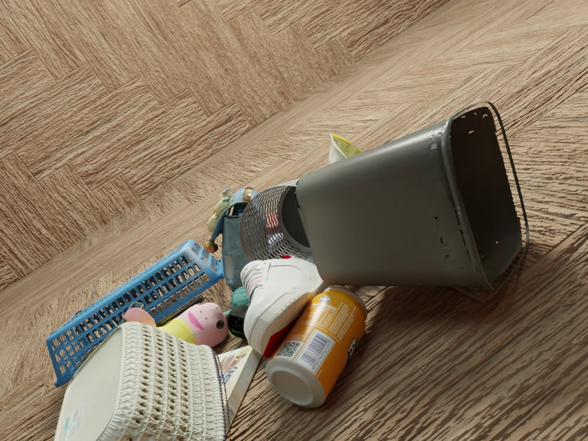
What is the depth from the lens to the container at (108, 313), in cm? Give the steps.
Opposite edges: (51, 361), (213, 256)
Actual span across the line of sight ~ 38.9 cm
Apparent span = sqrt((213 - 51)**2 + (361 - 256)**2) = 193 px
Focal length ~ 560 px
Distance from the camera = focal length * actual span / apparent span = 560 * 38.9 / 193 = 112.9 cm
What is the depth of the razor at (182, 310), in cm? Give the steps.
Opposite edges: (157, 324), (203, 297)
Actual span across the line of sight ~ 10.8 cm
Apparent span = sqrt((203 - 157)**2 + (324 - 297)**2) = 53 px
Distance from the camera = focal length * actual span / apparent span = 560 * 10.8 / 53 = 114.1 cm
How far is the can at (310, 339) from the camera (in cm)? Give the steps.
Opposite edges: (349, 291), (284, 398)
Actual span across the line of sight ~ 15.4 cm
Apparent span = sqrt((349 - 284)**2 + (398 - 291)**2) = 125 px
Distance from the camera = focal length * actual span / apparent span = 560 * 15.4 / 125 = 69.0 cm
